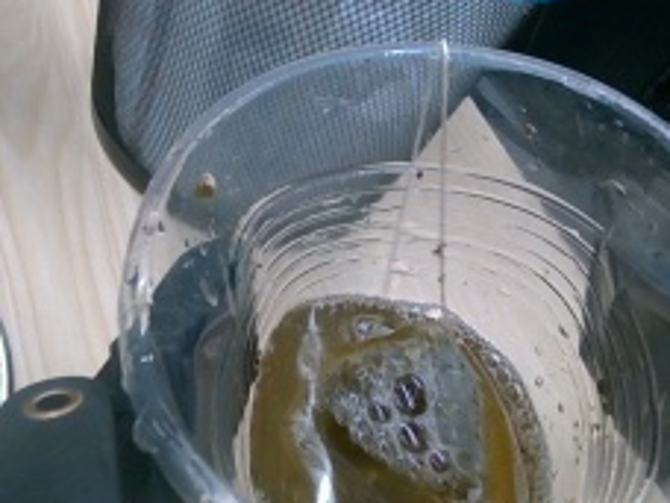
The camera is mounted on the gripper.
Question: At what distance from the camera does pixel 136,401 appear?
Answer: 2.7 inches

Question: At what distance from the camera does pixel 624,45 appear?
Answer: 61.0 inches

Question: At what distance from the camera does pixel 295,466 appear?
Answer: 4.6 inches

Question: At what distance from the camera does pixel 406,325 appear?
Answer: 5.9 inches

